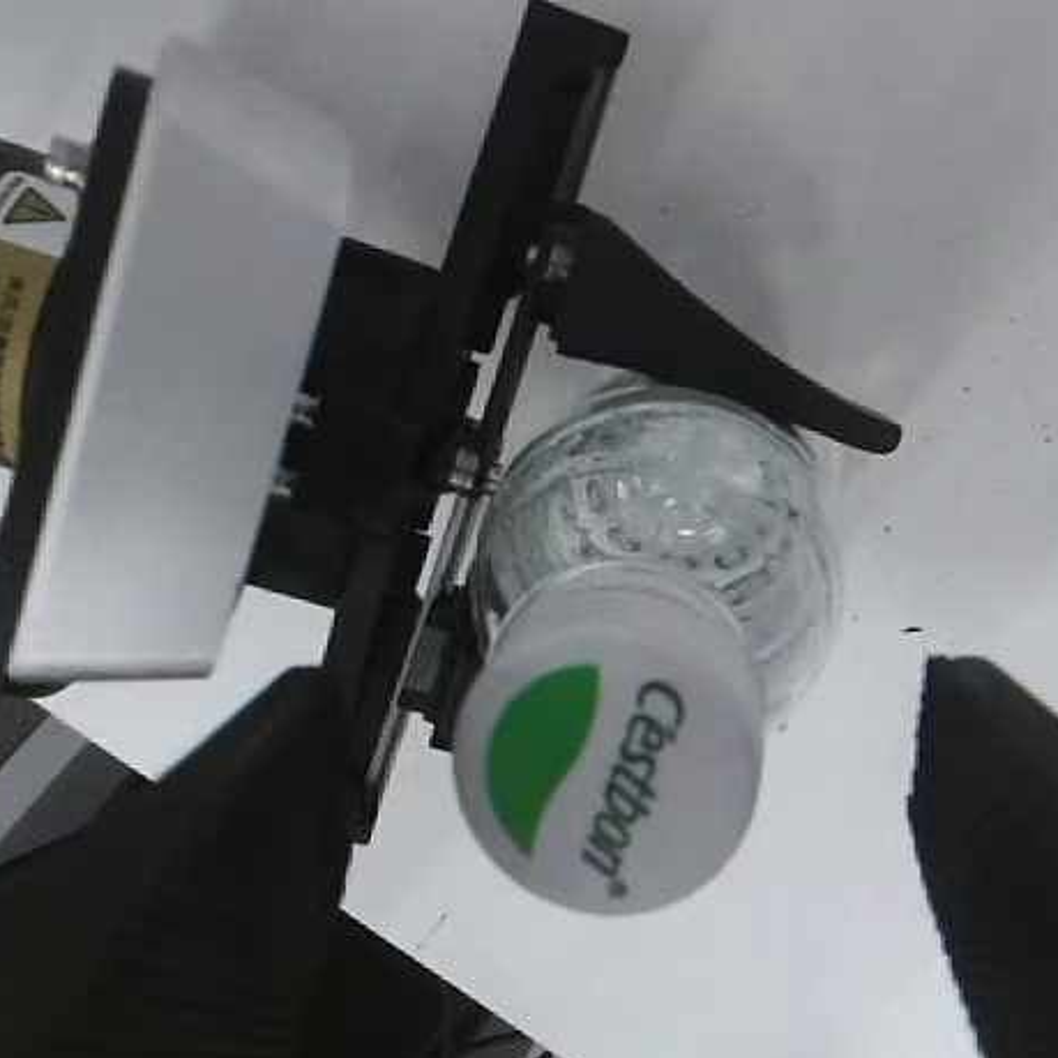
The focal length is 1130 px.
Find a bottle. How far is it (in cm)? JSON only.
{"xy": [653, 577], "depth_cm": 12.1}
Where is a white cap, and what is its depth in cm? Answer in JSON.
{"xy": [611, 715], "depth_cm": 10.8}
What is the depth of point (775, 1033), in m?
0.318
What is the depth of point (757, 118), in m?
0.261
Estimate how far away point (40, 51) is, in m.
0.282
